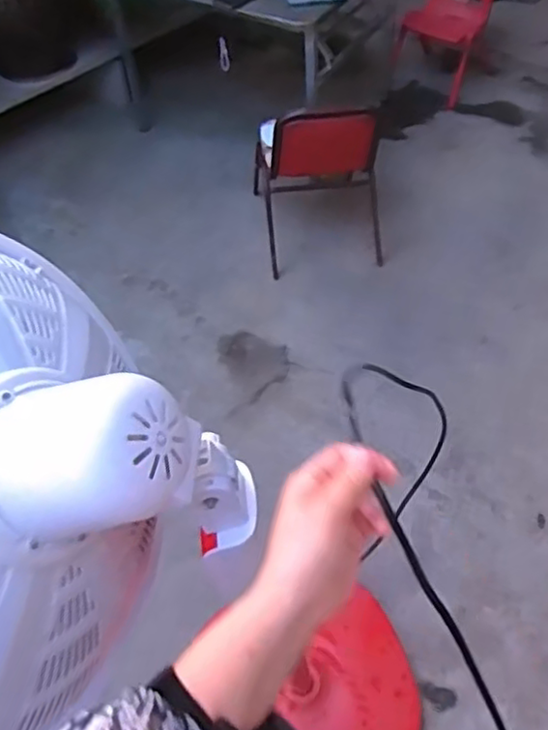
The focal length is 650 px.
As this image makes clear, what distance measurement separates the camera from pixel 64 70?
224.7 centimetres

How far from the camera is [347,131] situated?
5.139ft

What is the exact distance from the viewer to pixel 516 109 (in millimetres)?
2281

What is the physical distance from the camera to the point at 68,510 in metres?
0.512

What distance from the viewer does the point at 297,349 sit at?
1.806 metres

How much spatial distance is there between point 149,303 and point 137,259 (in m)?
0.173

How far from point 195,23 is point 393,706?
2.233 meters

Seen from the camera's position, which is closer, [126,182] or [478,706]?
[478,706]

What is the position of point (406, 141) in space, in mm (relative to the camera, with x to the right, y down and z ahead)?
(492, -831, 2332)

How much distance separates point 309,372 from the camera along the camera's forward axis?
1784mm

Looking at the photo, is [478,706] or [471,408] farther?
[471,408]

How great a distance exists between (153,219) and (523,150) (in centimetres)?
132.7

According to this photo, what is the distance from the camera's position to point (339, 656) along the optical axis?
121.5 cm

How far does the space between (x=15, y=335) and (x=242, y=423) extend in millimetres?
1080

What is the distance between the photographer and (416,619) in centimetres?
134.2

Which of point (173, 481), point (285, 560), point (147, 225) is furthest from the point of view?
point (147, 225)

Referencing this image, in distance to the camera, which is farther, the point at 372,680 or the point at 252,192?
the point at 252,192

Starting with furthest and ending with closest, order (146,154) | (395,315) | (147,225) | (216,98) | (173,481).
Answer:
(216,98)
(146,154)
(147,225)
(395,315)
(173,481)

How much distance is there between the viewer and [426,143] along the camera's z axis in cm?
230.9

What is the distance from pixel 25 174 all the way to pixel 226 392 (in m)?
1.100

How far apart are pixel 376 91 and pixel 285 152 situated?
3.421 ft

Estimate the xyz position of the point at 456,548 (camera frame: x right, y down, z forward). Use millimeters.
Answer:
(381, 381, 1341)

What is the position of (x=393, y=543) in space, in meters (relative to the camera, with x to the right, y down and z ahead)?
(0.262, 0.387, 1.413)
